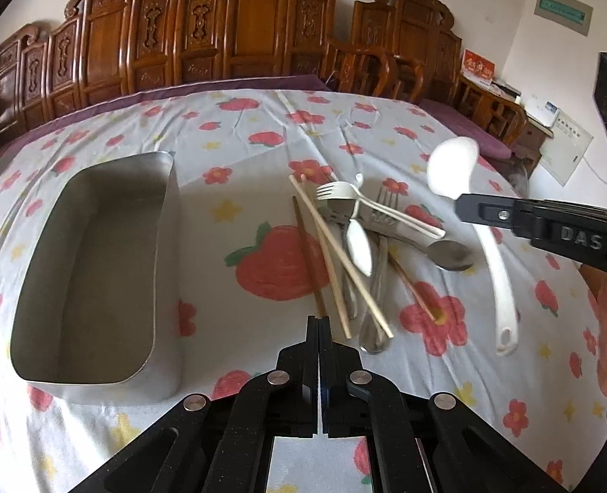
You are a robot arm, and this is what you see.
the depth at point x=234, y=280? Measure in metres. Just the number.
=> 0.202
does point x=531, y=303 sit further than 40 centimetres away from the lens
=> No
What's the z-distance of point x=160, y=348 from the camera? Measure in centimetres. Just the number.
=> 11.6
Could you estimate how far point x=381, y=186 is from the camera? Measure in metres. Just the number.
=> 0.314
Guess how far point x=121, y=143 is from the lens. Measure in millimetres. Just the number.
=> 331
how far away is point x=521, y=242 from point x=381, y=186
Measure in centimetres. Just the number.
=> 22.5
